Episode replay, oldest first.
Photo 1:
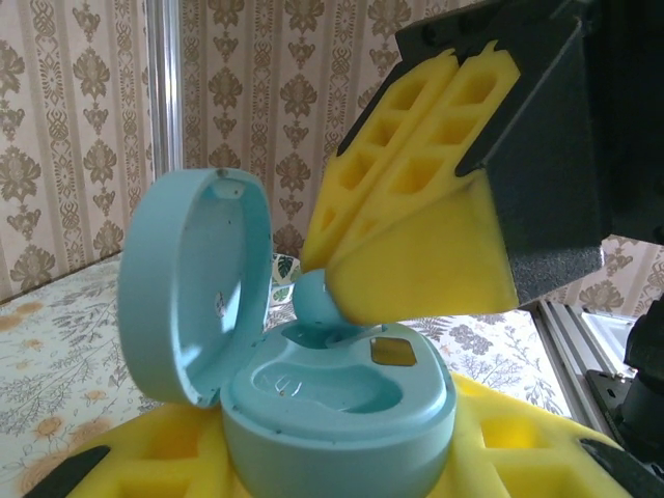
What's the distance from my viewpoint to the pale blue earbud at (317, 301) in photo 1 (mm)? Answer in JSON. {"result_mm": 88}
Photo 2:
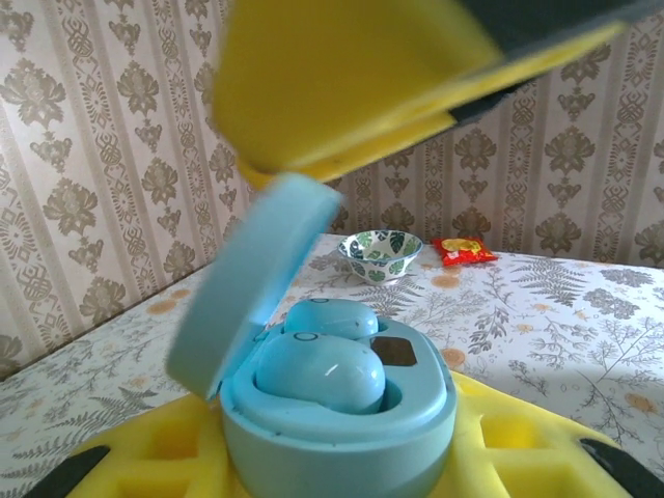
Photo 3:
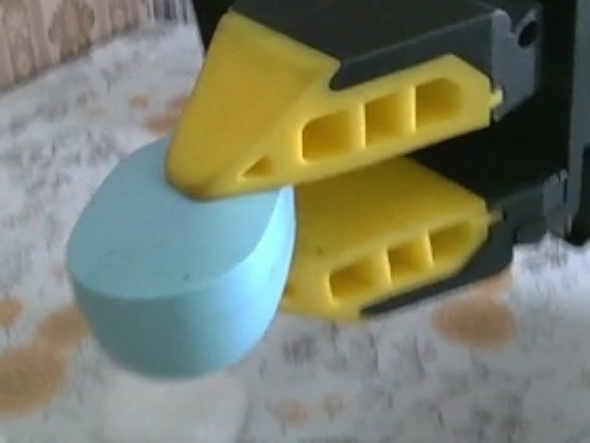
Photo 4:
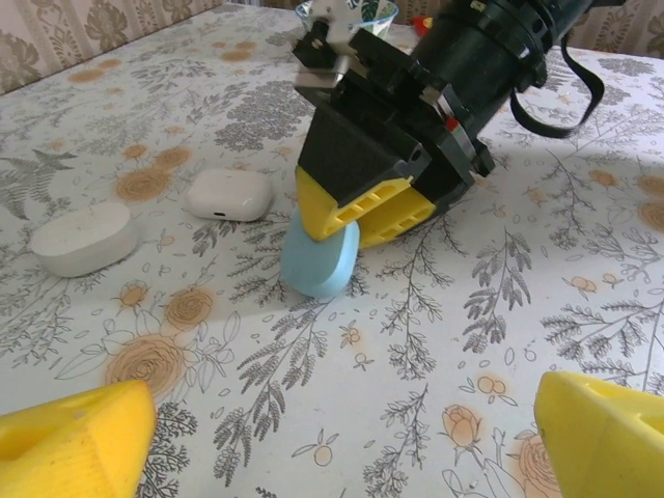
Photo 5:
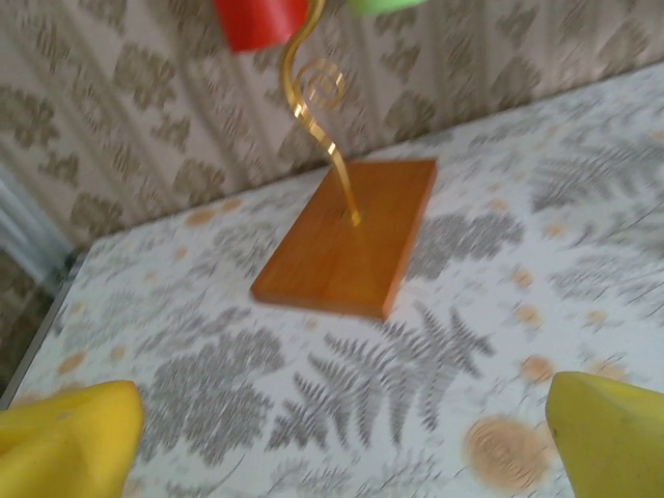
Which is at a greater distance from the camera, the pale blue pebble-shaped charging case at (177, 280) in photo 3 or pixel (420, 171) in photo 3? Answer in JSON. {"result": "pixel (420, 171) in photo 3"}
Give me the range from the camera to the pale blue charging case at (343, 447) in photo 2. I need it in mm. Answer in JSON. {"result_mm": 51}
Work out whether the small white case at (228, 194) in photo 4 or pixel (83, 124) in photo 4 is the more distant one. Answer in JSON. {"result": "pixel (83, 124) in photo 4"}
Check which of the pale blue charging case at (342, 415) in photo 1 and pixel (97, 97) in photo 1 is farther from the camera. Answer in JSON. {"result": "pixel (97, 97) in photo 1"}
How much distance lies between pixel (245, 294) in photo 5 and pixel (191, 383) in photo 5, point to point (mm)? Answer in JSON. {"result_mm": 91}
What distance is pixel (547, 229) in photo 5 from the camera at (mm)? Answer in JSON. {"result_mm": 336}
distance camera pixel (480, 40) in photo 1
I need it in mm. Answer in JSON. {"result_mm": 94}
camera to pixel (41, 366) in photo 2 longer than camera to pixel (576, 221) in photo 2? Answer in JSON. {"result": false}
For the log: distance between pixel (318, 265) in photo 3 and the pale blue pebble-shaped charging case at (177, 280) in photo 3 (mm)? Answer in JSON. {"result_mm": 48}
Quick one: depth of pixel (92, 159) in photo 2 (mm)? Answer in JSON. {"result_mm": 527}
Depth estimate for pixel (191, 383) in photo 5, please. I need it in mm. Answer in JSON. {"result_mm": 305}
